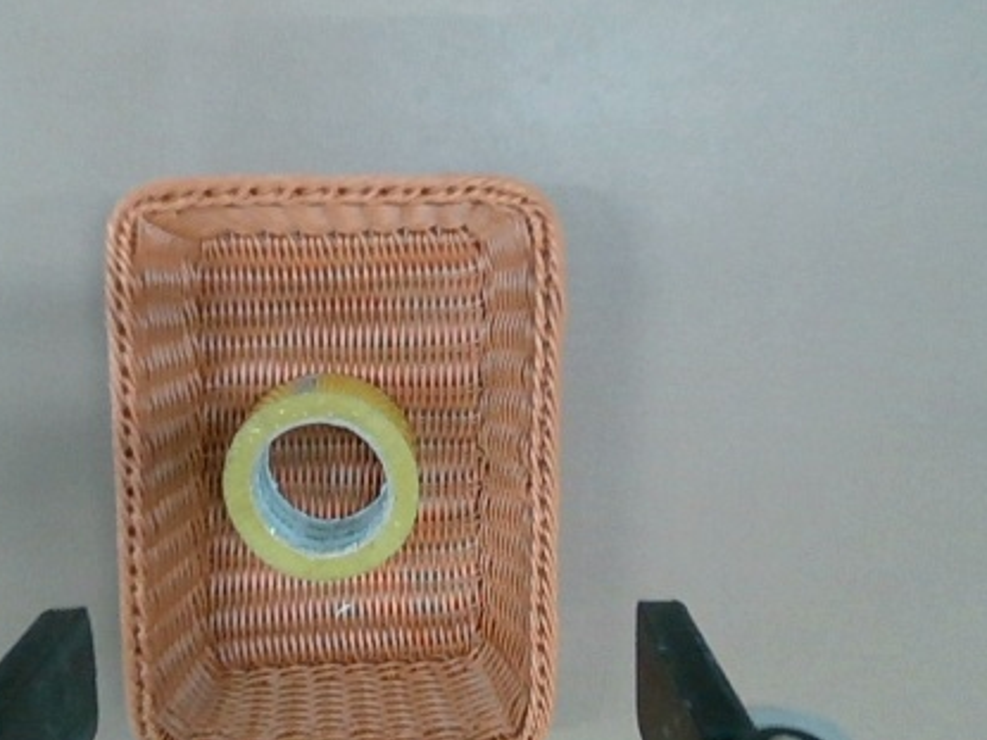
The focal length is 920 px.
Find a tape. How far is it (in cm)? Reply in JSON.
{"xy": [250, 505], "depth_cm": 50.8}
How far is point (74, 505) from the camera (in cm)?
56.6
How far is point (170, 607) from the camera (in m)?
0.540
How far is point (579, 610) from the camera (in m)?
0.578
